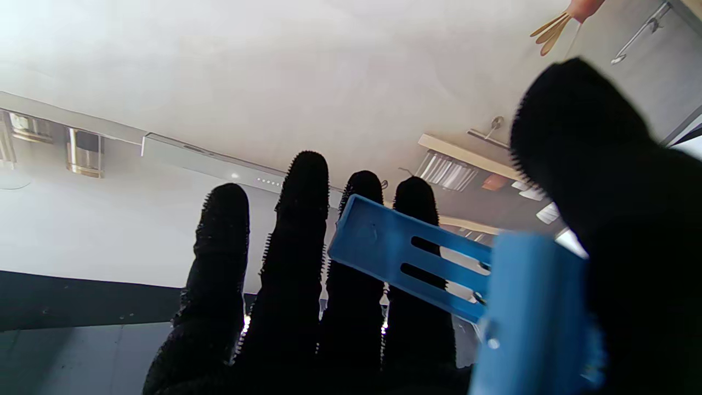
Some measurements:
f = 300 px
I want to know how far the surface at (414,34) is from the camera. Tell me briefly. Looks like 55.9 cm.
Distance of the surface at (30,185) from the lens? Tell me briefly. Looks like 63.3 cm.
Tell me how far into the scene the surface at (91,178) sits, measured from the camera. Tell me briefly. 64.7 cm or so.
